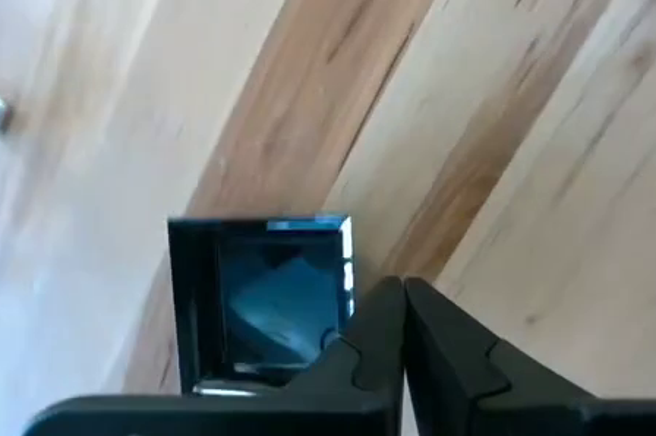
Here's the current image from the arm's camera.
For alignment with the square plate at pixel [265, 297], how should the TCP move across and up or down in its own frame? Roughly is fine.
The in-plane displacement from the gripper axis to the square plate at pixel [265, 297] amounts to 4cm to the left and 2cm down.
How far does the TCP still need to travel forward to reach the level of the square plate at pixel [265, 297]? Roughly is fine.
Counting only the direction the gripper points, the square plate at pixel [265, 297] is ahead of the jaw tips by 4cm.
